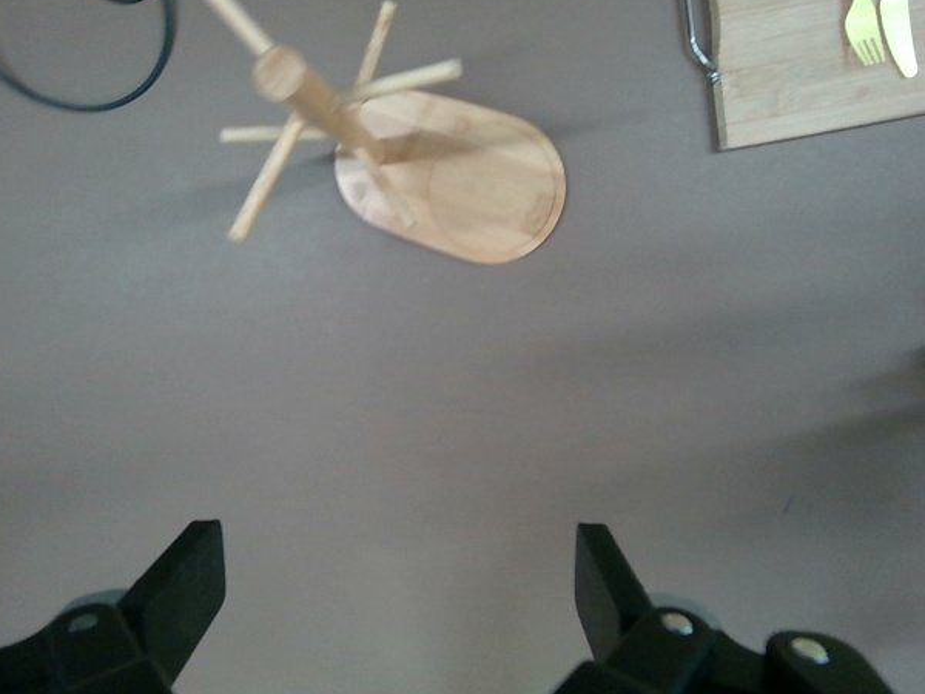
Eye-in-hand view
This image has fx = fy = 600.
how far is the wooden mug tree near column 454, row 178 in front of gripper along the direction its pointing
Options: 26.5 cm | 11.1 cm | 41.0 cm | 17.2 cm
41.0 cm
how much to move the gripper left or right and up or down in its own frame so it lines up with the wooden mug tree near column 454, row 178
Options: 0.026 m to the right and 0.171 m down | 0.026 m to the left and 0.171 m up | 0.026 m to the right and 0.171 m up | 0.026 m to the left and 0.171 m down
0.026 m to the right and 0.171 m up
